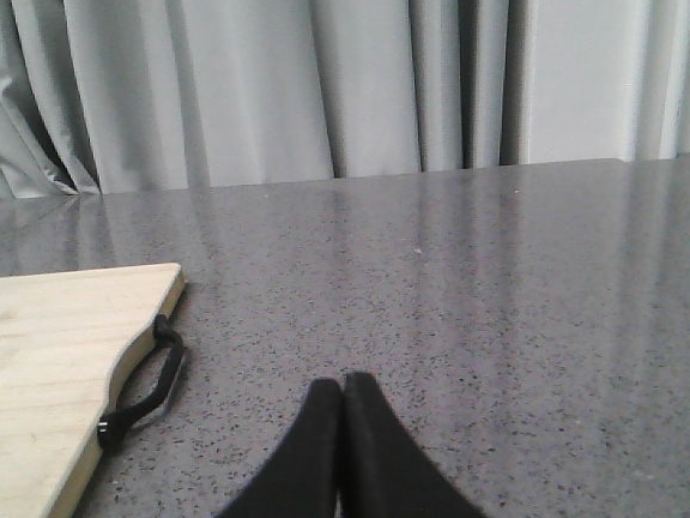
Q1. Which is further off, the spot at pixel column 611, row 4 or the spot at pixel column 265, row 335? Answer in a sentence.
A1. The spot at pixel column 611, row 4 is the farther one.

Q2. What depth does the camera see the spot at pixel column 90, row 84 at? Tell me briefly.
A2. 27.2 inches or so.

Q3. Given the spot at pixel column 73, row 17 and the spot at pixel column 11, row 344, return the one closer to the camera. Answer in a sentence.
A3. The spot at pixel column 11, row 344 is nearer the lens.

